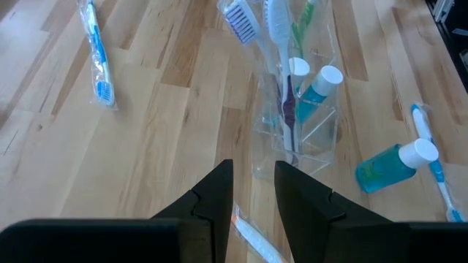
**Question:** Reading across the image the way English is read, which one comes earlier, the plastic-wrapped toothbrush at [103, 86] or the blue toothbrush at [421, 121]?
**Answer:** the plastic-wrapped toothbrush

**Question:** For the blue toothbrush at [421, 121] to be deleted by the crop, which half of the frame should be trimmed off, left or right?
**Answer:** right

